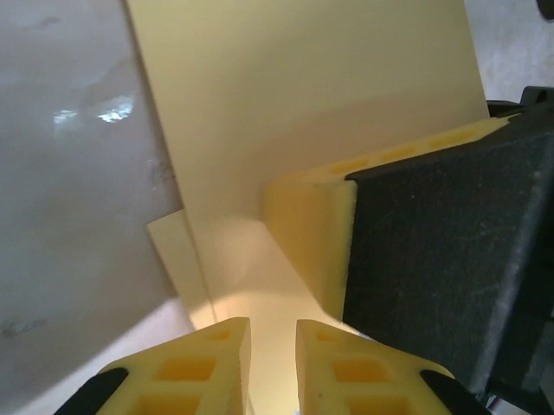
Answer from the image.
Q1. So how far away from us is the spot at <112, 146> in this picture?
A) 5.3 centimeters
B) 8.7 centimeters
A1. B

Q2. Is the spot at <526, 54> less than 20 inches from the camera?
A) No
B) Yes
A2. B

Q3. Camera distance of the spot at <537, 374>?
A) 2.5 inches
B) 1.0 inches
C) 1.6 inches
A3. A

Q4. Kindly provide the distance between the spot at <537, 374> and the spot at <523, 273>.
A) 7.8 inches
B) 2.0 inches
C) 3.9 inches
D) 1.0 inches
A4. D

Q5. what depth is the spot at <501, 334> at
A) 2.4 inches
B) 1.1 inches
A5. A

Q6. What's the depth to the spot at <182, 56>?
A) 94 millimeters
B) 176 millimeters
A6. A

